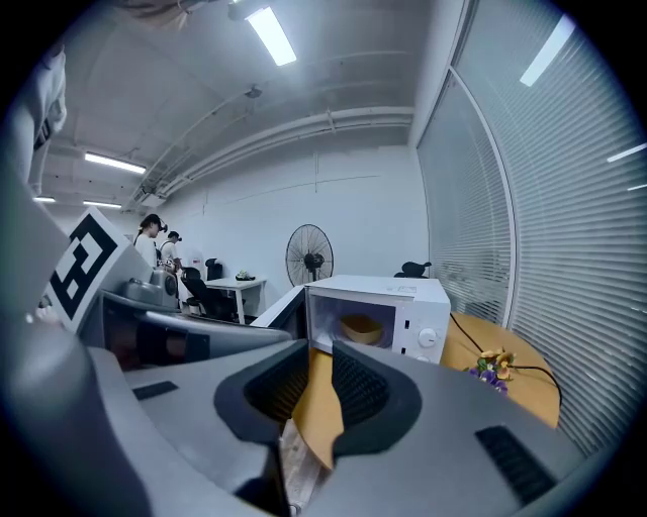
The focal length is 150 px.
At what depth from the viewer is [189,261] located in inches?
95.71

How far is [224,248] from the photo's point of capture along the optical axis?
2.376 m

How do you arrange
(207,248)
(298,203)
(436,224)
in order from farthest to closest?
(207,248) → (298,203) → (436,224)

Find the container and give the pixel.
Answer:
(361, 328)

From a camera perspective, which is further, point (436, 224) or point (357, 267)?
point (357, 267)

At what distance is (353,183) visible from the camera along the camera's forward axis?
1.851m

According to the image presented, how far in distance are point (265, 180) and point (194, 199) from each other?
1.933 m

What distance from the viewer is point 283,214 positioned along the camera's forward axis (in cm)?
208.7

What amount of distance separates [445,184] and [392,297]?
52.30 inches

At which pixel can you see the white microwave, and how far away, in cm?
[414, 296], 32.0 cm

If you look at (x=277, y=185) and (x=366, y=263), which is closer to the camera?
(x=366, y=263)

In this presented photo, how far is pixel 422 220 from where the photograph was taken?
5.287ft

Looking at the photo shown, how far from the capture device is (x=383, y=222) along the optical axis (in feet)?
5.752

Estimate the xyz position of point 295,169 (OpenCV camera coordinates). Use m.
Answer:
(-0.419, -1.389, 2.035)

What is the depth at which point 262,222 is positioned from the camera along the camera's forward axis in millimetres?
2174

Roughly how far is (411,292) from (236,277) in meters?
2.337

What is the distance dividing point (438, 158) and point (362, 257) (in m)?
1.328

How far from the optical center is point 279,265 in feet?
6.996

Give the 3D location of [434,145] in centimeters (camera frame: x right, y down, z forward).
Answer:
(103.2, -109.8, 103.5)
